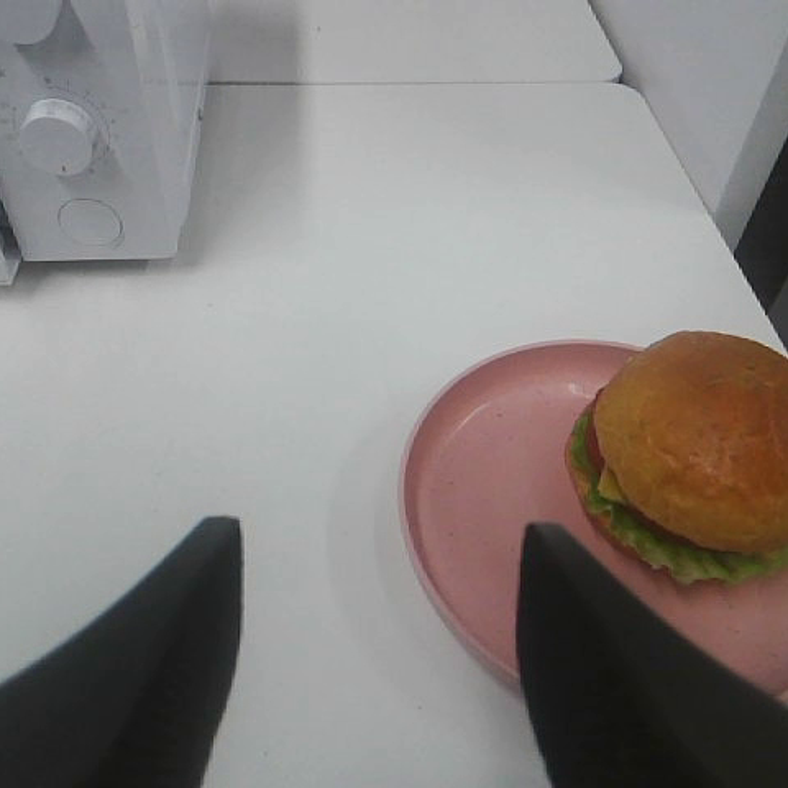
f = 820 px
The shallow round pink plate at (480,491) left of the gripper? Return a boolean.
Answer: False
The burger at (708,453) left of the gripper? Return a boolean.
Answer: False
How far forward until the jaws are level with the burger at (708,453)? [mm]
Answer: 194 mm.
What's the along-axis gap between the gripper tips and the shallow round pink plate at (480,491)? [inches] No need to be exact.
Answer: 10 in.
